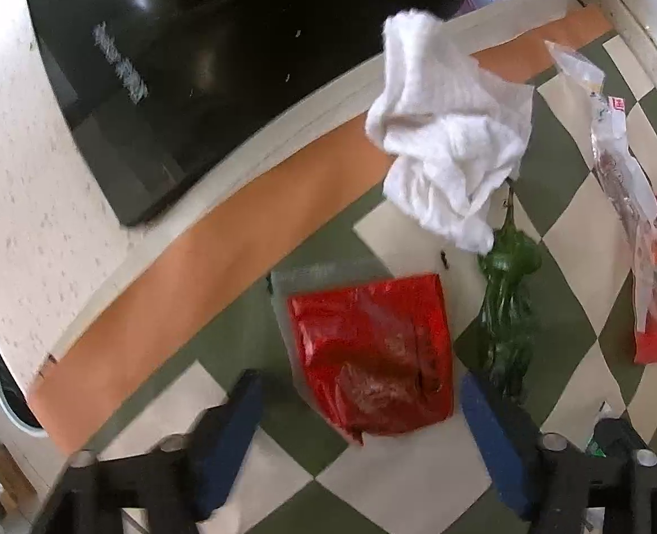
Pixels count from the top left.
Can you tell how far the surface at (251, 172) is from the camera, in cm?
Approximately 14 centimeters.
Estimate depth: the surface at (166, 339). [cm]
Approximately 13 centimeters.
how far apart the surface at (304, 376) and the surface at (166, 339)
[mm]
Approximately 58 millimeters.
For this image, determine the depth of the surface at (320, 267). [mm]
Approximately 136 millimeters.
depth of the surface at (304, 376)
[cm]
Approximately 13 centimeters.
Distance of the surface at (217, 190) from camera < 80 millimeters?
Nope.
